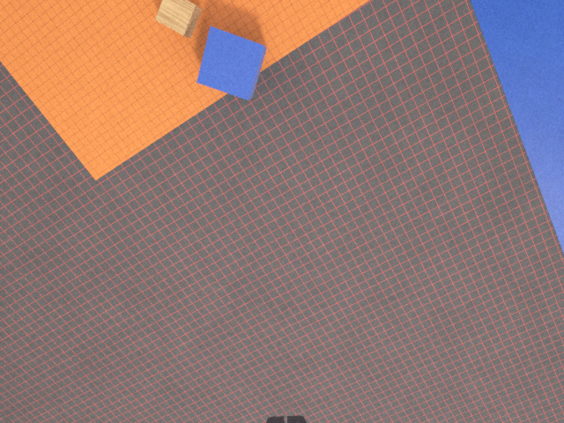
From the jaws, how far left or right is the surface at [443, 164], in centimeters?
right by 18.9 centimetres

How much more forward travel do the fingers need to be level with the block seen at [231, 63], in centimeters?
roughly 29.0 centimetres

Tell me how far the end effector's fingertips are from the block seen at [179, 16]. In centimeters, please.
roughly 35.9 centimetres

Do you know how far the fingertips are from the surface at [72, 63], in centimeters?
roughly 42.2 centimetres

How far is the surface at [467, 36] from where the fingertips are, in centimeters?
roughly 41.1 centimetres

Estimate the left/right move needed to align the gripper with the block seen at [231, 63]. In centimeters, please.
left by 4.2 centimetres

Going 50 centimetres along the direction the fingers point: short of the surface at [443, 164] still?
no

